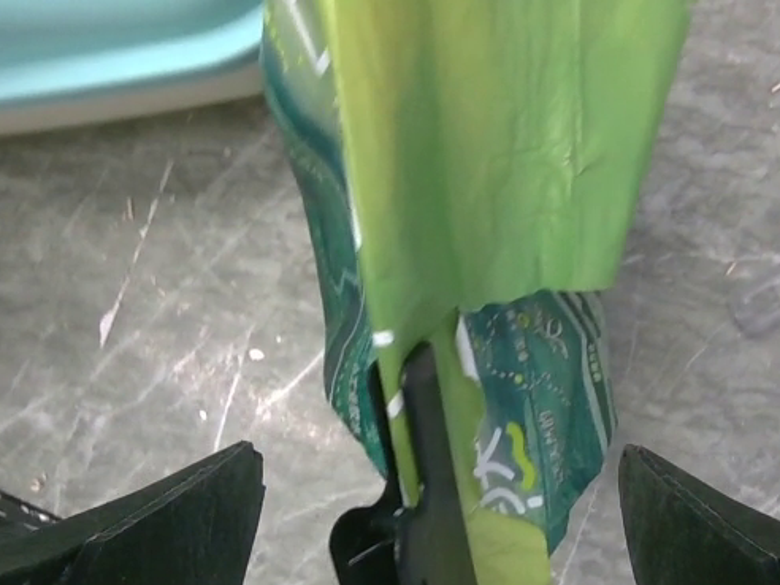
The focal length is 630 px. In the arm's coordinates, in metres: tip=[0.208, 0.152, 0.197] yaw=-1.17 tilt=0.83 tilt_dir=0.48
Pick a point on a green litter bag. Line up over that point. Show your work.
Green litter bag: at (468, 138)
Where the gripper would land: (445, 444)
Gap right in the picture: about 0.006 m
Gap up in the picture: about 0.080 m
Picture right, in the arm's axes = (cos(yaw), sin(yaw)) = (cos(-1.17), sin(-1.17)) = (0.390, -0.921)
Picture up, in the arm's axes = (-sin(yaw), cos(yaw)) = (0.921, 0.390)
Move = gap right * picture right + gap up * picture up = 0.006 * (0.390, -0.921) + 0.080 * (0.921, 0.390) = (0.076, 0.026) m
Target = tip + move = (0.208, 0.152) + (0.076, 0.026) = (0.284, 0.178) m
Distance to move = sqrt(0.076^2 + 0.026^2) = 0.080 m
Already lined up (within 0.02 m)? 0.080 >= 0.02, so no
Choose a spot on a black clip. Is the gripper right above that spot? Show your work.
Black clip: at (397, 554)
Where the gripper would land: (445, 444)
Gap right in the picture: about -0.009 m
Gap up in the picture: about -0.023 m
Picture right, in the arm's axes = (cos(yaw), sin(yaw)) = (cos(-1.17), sin(-1.17)) = (0.390, -0.921)
Picture up, in the arm's axes = (-sin(yaw), cos(yaw)) = (0.921, 0.390)
Move = gap right * picture right + gap up * picture up = -0.009 * (0.390, -0.921) + (-0.023) * (0.921, 0.390) = (-0.025, -0.001) m
Target = tip + move = (0.208, 0.152) + (-0.025, -0.001) = (0.183, 0.151) m
Distance to move = sqrt((-0.025)^2 + (-0.001)^2) = 0.025 m
Lined up (within 0.02 m)? 0.025 >= 0.02, so no
